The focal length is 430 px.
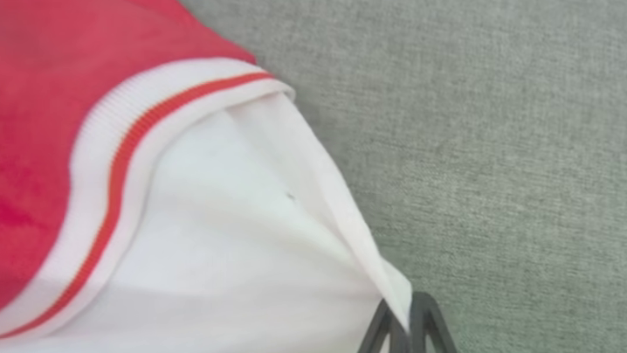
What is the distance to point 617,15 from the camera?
0.16 meters

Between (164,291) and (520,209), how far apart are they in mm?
110

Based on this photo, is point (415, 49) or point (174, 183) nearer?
point (174, 183)

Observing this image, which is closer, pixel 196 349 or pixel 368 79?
pixel 196 349

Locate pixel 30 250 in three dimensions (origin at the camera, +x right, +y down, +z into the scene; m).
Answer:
(-0.071, 0.019, 0.122)

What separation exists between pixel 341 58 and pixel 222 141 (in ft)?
0.17

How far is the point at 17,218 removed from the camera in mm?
124

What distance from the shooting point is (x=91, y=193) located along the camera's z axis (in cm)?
12.3

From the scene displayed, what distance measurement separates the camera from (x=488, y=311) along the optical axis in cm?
12.5

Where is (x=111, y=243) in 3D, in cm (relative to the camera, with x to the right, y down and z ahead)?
(-5.2, 1.8, 12.2)

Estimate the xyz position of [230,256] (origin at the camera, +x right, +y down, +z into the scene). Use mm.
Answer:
(-22, 22, 120)

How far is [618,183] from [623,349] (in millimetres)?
58

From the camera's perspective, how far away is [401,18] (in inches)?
6.25

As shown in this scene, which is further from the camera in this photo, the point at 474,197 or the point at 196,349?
the point at 474,197

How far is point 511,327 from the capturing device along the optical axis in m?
0.12

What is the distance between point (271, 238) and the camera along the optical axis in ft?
0.39

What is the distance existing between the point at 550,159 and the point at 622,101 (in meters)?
0.04

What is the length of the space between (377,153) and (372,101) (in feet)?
0.06

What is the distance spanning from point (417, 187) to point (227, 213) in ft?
0.19

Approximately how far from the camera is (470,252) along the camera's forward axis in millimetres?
130

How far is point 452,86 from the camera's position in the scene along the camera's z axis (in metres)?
0.15
